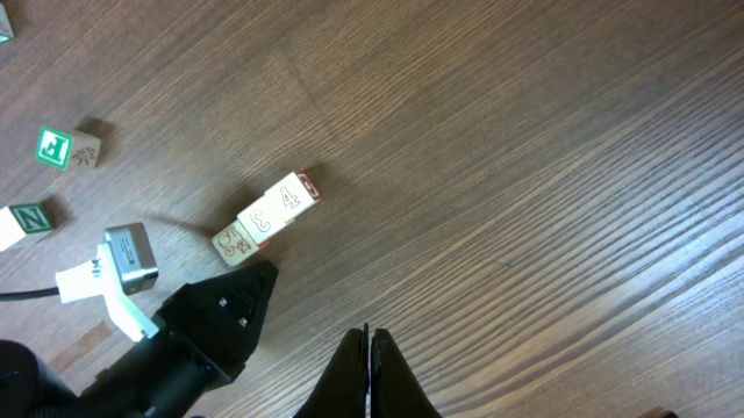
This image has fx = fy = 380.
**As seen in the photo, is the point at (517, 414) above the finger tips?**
no

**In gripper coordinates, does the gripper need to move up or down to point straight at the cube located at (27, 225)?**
down

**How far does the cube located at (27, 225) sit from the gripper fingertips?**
0.380 meters

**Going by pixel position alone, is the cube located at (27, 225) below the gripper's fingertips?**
no

